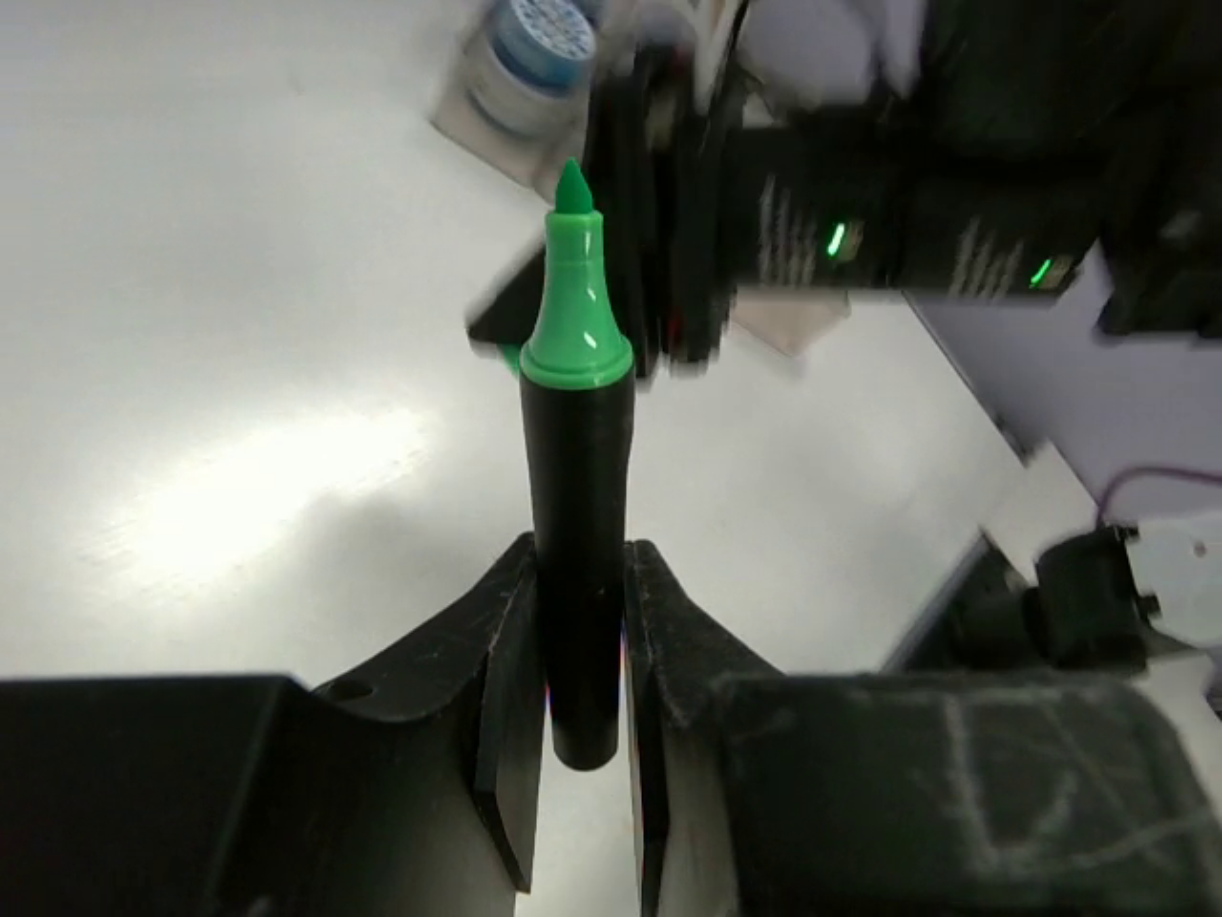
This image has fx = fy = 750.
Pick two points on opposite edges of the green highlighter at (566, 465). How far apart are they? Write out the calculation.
Actual size ~ 1.5 cm
Endpoints: (530, 468), (627, 461)
Size in pixels = sqrt((627 - 530)**2 + (468 - 461)**2) = 97 px
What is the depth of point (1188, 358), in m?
0.638
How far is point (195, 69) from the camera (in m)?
0.415
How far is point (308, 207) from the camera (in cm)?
41.6
